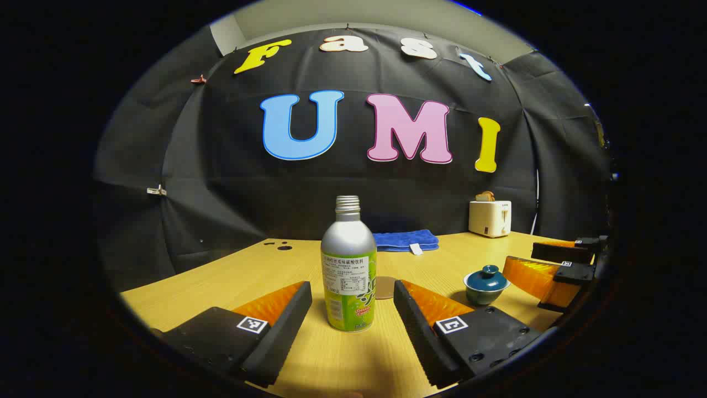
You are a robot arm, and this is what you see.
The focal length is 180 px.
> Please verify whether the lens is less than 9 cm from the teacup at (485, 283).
No.
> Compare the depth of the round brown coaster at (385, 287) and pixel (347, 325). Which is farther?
round brown coaster at (385, 287)
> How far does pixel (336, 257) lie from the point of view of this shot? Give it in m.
0.166
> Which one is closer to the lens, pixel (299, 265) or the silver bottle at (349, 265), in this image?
silver bottle at (349, 265)
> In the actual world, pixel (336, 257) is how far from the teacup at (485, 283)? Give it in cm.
21.3
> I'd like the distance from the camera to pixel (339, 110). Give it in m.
0.561
